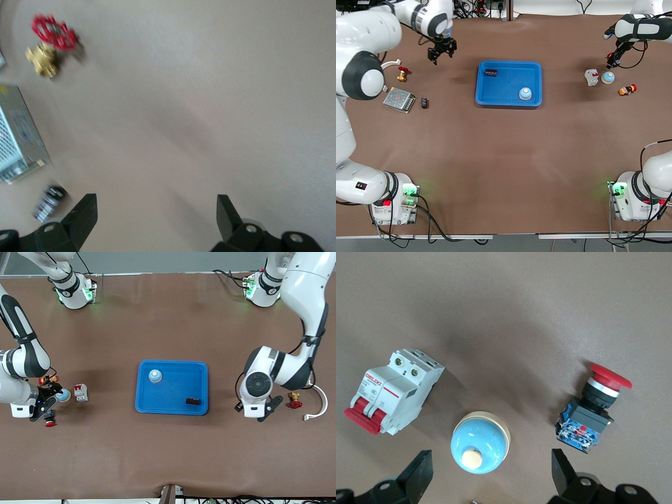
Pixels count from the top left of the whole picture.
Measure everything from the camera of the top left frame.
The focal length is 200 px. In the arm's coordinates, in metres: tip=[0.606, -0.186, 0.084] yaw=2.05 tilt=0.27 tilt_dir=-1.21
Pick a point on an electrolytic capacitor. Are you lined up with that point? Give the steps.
Electrolytic capacitor: pixel (49, 202)
Spot straight below the gripper: (180, 174)
Offset right in the image ≈ -0.185 m
Offset up in the image ≈ -0.047 m
Image right, in the arm's axes = (cos(yaw), sin(yaw)) = (cos(2.05), sin(2.05)) = (-0.461, 0.887)
Image up, in the arm's axes = (-sin(yaw), cos(yaw)) = (-0.887, -0.461)
Move = offset right × image right + offset up × image up = -0.185 × (-0.461, 0.887) + (-0.047) × (-0.887, -0.461) = (0.127, -0.142) m
Target = tip + move = (0.606, -0.186) + (0.127, -0.142) = (0.733, -0.328) m
Distance to move = √(0.127² + (-0.142)²) = 0.191 m
Lined up (within 0.02 m)? 0.191 ≥ 0.02, so no
